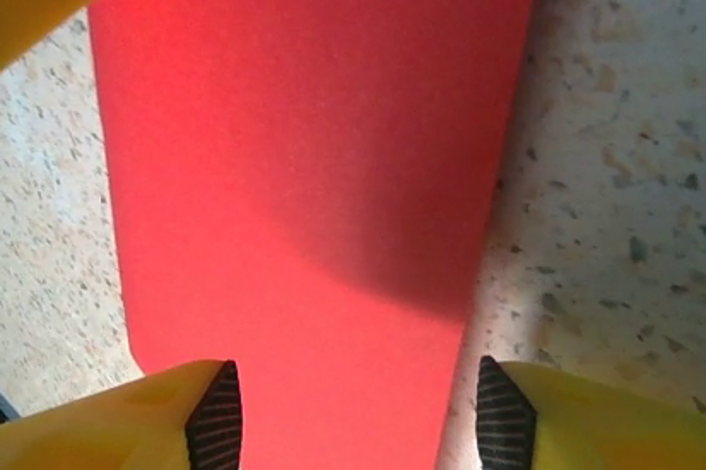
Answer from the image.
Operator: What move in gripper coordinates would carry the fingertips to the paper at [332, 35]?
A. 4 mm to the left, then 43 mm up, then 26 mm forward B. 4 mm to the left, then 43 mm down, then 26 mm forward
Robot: A
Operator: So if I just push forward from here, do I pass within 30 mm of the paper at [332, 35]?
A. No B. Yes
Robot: A
